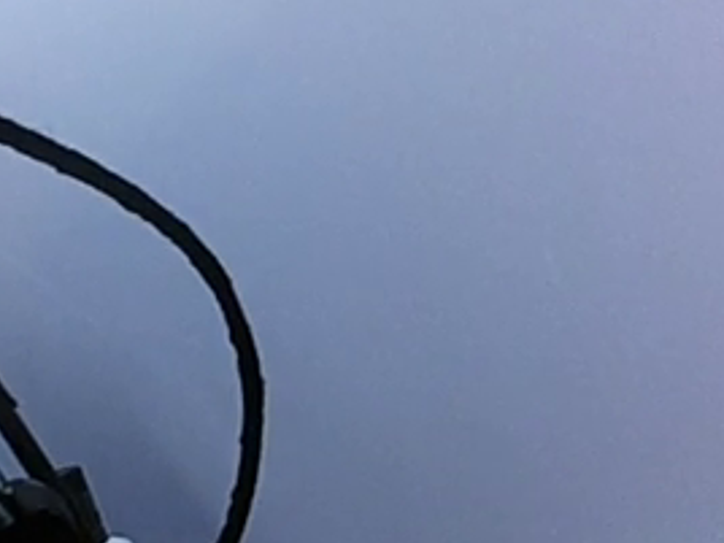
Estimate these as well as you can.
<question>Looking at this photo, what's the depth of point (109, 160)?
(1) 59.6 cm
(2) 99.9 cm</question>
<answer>1</answer>
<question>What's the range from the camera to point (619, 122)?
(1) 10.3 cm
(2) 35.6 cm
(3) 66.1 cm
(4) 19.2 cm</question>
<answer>3</answer>
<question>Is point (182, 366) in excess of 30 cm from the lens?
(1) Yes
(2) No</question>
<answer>1</answer>
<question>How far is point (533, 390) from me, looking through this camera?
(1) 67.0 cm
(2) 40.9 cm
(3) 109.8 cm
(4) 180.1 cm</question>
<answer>1</answer>
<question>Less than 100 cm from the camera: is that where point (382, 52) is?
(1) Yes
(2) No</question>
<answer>1</answer>
